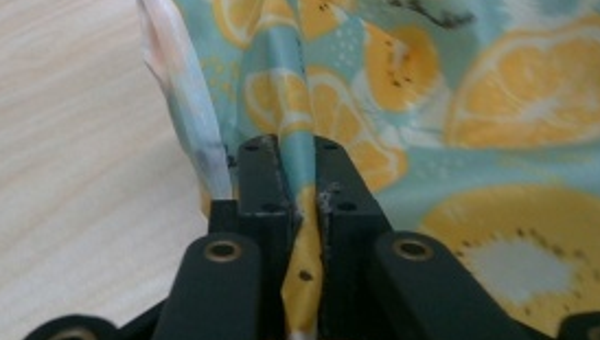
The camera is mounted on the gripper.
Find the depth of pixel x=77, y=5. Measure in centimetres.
Its depth is about 19.2 cm.
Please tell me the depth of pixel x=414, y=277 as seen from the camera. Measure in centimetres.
Its depth is about 6.8 cm.
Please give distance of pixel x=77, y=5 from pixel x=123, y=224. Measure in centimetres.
The distance is about 10.1 cm.
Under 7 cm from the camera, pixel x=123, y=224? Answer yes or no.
no
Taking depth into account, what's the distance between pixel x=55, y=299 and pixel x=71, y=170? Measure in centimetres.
Close to 4.6 cm.
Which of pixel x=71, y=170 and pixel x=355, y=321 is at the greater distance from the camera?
Pixel x=71, y=170, by depth.
